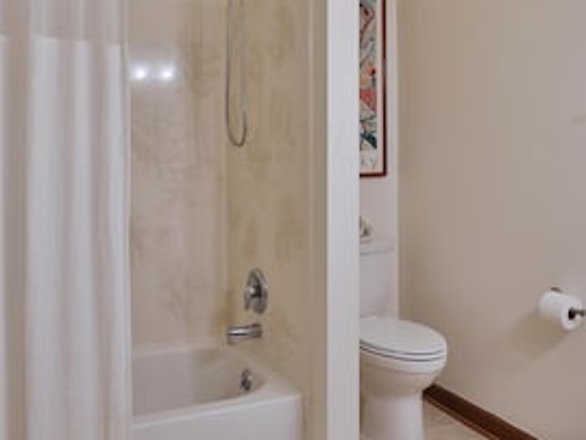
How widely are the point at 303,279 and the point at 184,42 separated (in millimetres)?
1125

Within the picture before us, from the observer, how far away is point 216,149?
2.56 meters

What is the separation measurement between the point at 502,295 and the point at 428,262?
426mm

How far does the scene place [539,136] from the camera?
2.24 meters

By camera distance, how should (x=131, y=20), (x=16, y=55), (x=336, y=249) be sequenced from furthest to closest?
(x=131, y=20) → (x=336, y=249) → (x=16, y=55)

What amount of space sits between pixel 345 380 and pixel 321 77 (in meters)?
0.97

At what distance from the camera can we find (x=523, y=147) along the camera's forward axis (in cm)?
230

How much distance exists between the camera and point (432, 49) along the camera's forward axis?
8.75 feet

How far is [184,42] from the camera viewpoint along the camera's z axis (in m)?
2.43

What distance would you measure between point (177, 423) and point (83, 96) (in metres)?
1.03

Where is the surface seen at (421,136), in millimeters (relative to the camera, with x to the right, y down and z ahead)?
(584, -399, 2782)

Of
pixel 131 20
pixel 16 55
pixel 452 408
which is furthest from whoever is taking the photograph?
pixel 452 408

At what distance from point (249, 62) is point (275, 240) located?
712 mm

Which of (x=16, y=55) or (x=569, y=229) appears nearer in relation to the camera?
(x=16, y=55)

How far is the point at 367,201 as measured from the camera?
2.89m

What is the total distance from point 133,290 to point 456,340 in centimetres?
138

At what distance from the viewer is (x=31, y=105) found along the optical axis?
1557 millimetres

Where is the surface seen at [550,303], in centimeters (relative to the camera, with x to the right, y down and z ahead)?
(87, 27, 217)

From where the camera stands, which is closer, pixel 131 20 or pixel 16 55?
pixel 16 55

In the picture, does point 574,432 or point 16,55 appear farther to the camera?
point 574,432

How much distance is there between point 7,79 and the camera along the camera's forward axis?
1.57 metres

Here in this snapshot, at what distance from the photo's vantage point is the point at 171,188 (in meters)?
2.50

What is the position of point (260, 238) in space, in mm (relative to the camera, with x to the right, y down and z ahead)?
(-134, 60, 2360)
